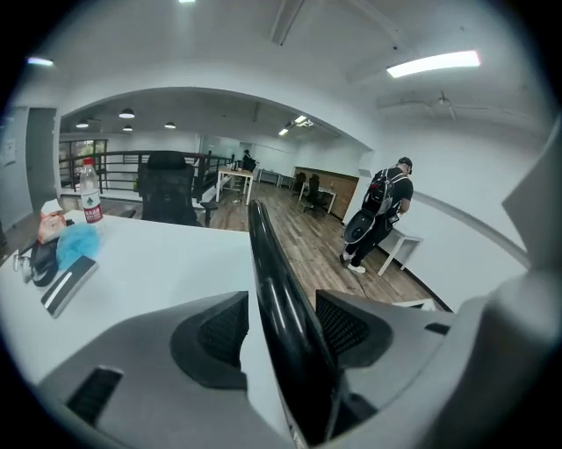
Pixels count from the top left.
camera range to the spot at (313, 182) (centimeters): 390
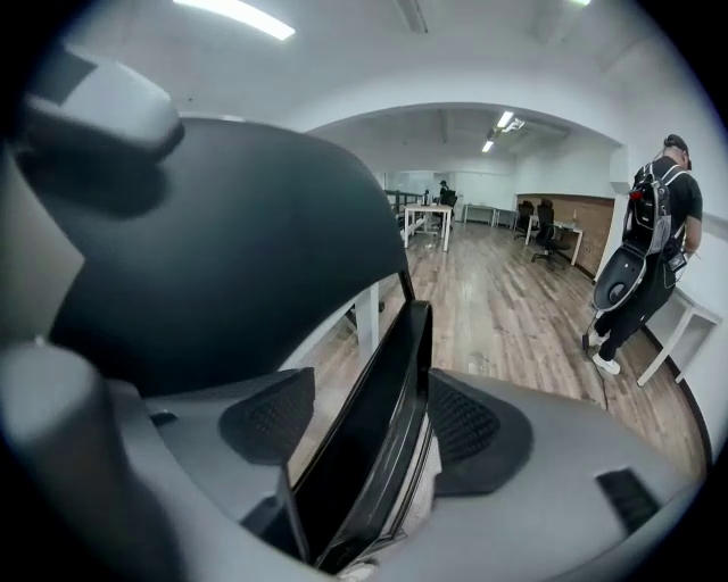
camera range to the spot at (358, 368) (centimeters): 102
